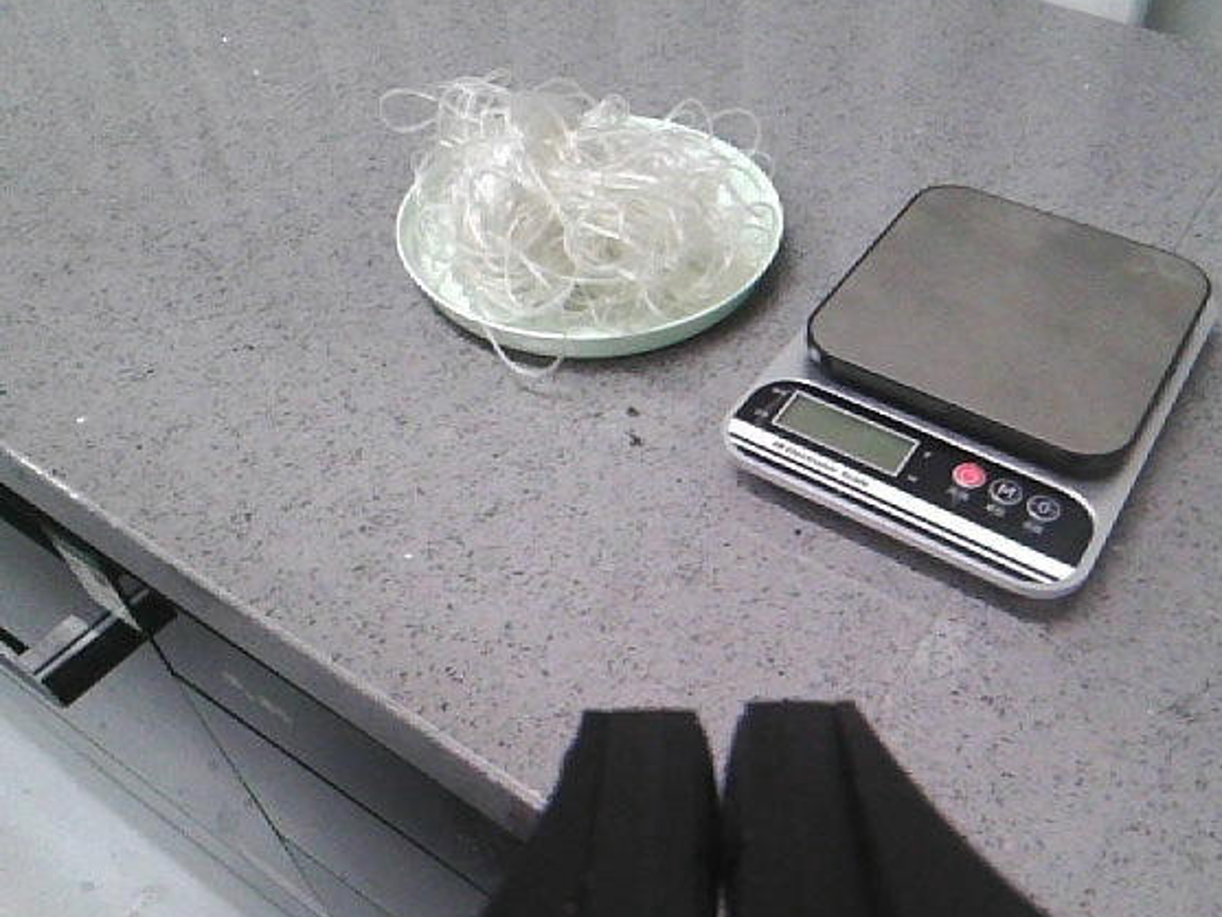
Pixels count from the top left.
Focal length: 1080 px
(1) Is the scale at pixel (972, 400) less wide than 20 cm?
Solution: Yes
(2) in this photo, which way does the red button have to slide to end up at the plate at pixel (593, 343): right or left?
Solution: Left
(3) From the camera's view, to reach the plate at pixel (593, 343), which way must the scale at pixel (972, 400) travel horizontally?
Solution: Left
